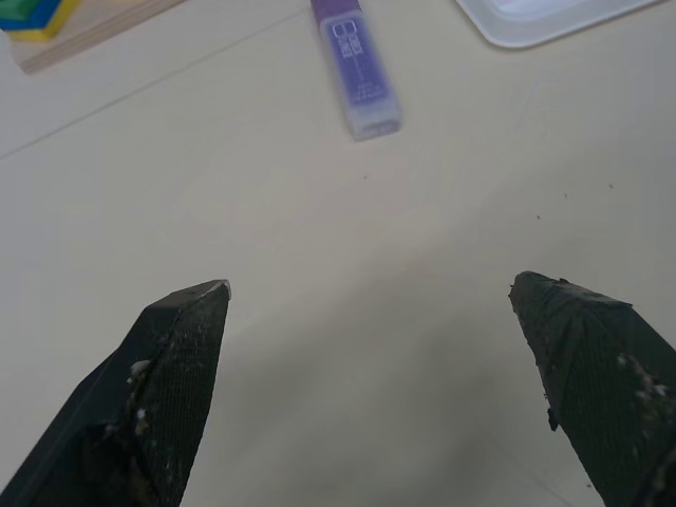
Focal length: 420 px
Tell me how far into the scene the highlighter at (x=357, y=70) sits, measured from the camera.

Approximately 21.0 cm.

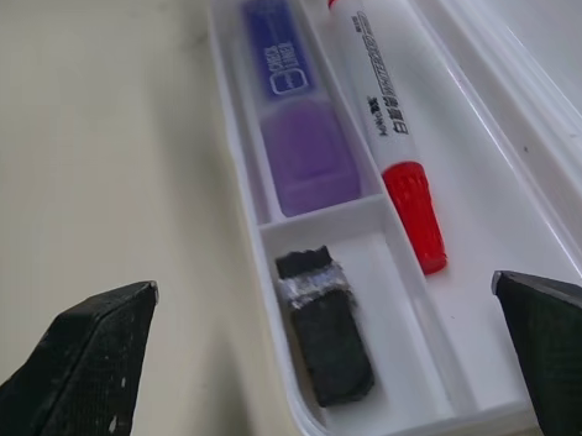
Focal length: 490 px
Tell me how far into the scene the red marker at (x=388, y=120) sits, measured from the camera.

Approximately 16.3 cm.

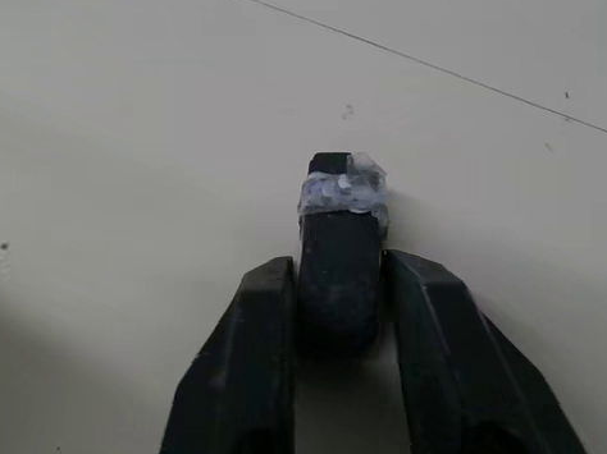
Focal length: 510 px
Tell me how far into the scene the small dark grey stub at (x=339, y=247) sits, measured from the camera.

Approximately 9.2 cm.

